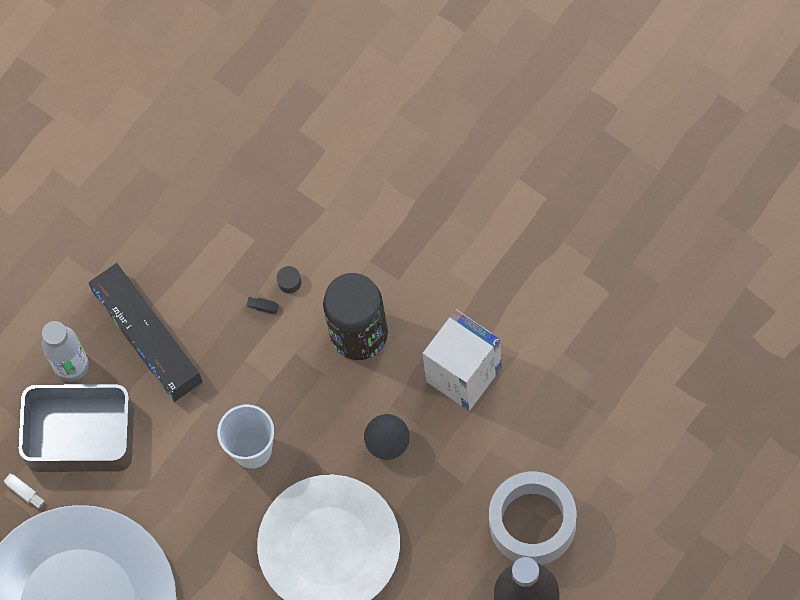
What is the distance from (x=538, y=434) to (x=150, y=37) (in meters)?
0.743

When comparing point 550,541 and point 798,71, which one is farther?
point 798,71

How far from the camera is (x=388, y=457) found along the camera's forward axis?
11.806ft

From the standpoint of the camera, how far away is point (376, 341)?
3629mm

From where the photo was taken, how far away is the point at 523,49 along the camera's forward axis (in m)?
3.801

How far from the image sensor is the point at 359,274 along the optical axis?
3564mm

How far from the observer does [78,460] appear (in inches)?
141.71

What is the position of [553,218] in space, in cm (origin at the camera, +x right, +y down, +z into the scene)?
(19.6, -10.4, 372.4)

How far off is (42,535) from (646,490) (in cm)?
74.8

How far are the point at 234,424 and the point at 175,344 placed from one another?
132 millimetres

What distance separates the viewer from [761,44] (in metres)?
3.786

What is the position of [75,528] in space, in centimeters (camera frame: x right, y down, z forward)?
(-40.1, 28.3, 361.3)

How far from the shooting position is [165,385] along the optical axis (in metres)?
3.638

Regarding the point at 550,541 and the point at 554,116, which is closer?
the point at 550,541

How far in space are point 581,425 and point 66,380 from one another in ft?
2.134

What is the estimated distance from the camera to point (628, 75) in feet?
12.407
